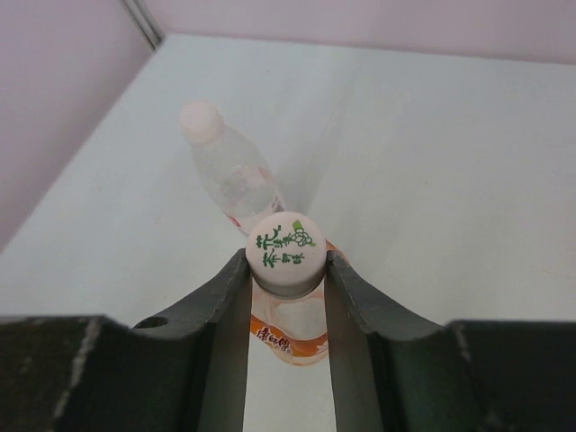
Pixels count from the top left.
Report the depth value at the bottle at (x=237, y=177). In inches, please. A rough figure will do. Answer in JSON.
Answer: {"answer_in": 12}
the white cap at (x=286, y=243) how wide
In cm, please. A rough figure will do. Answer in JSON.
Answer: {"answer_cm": 3}
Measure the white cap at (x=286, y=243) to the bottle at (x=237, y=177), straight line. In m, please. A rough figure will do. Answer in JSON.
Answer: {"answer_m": 0.20}
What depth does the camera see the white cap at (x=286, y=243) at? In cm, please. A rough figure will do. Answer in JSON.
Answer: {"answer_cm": 13}
